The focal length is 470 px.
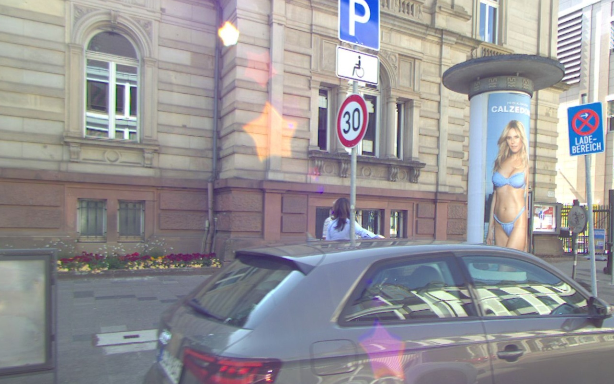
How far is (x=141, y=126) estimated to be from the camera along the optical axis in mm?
11706

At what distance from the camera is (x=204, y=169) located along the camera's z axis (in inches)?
487

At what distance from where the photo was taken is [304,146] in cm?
1204

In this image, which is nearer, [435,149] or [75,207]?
[75,207]

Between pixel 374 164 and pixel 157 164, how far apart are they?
5591mm

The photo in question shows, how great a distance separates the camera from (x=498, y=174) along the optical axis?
8999 millimetres

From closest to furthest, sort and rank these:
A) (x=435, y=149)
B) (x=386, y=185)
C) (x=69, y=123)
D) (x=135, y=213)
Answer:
1. (x=69, y=123)
2. (x=135, y=213)
3. (x=386, y=185)
4. (x=435, y=149)

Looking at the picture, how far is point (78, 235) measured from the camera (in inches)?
442

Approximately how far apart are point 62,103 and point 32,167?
4.85 feet

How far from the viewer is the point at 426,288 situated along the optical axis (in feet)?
8.91

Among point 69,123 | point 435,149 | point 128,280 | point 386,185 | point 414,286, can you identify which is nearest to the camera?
point 414,286

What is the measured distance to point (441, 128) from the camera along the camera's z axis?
13948mm

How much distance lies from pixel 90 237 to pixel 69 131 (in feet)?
7.62

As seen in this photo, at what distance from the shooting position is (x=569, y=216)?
33.8ft

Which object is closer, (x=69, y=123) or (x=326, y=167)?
(x=69, y=123)

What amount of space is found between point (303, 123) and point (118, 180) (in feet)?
14.9

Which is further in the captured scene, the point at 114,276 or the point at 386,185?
the point at 386,185

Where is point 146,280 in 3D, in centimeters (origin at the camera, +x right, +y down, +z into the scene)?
(-313, 167, 941)

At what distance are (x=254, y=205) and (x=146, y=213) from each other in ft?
8.61

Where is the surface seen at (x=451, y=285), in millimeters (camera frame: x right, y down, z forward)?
(789, 490, 2492)

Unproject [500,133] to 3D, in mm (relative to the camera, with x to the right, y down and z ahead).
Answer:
(3771, -1101, 9015)

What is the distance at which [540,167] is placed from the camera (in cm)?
1793

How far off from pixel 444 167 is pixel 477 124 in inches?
194
